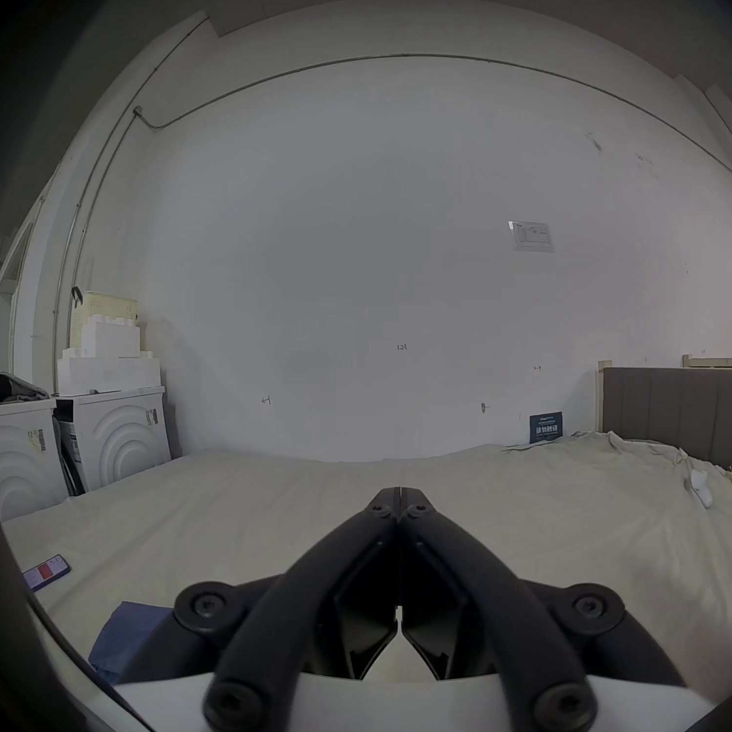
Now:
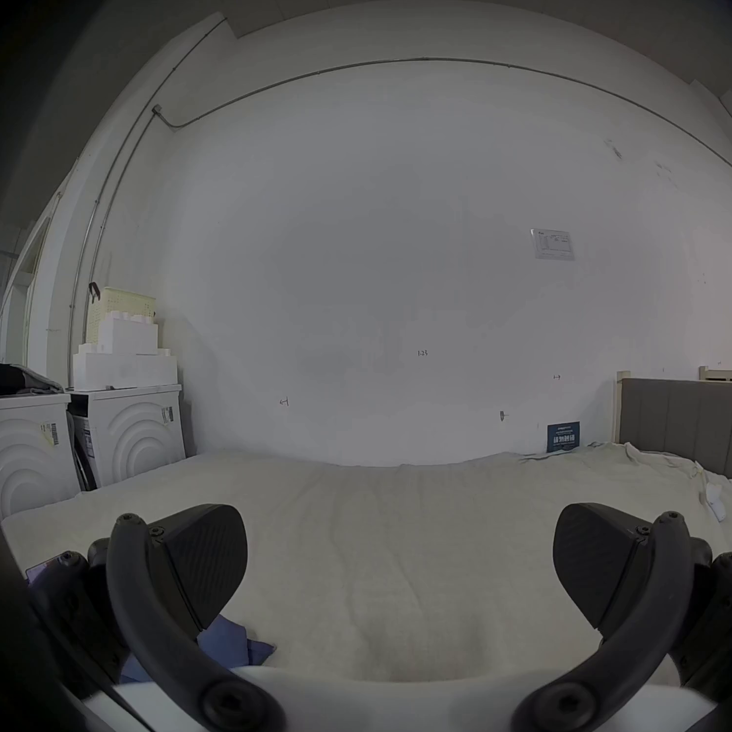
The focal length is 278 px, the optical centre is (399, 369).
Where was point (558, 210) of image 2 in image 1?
[536, 203]
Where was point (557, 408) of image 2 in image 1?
[539, 398]
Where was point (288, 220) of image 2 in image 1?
[267, 218]
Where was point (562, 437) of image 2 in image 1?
[545, 428]
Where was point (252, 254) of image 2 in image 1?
[231, 253]
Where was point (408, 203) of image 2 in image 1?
[385, 199]
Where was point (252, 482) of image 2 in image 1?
[235, 481]
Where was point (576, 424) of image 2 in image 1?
[559, 415]
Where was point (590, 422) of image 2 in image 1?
[573, 412]
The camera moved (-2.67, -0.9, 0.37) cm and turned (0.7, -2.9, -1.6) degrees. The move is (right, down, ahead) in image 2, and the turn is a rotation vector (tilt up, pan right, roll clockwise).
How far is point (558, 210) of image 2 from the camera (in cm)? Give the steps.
Same point in image 1: (536, 203)
Lens distortion: too large to triangulate
Estimated depth ≈ 113.3 cm
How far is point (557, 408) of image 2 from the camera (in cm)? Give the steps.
Same point in image 1: (539, 398)
Lens distortion: too large to triangulate
Estimated depth ≈ 114.0 cm
